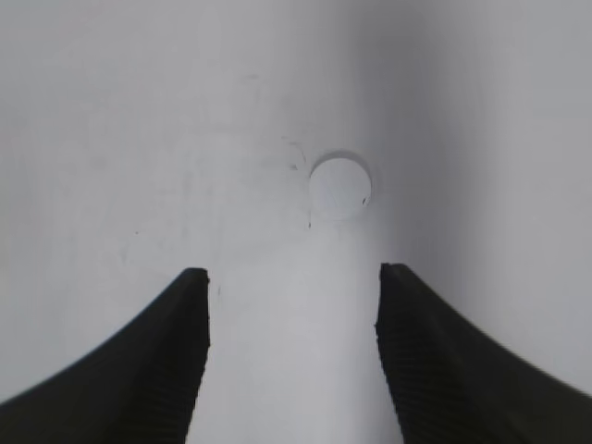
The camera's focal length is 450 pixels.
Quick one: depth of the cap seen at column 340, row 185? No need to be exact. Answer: That's 28 cm.
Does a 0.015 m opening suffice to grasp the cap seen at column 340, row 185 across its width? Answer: no
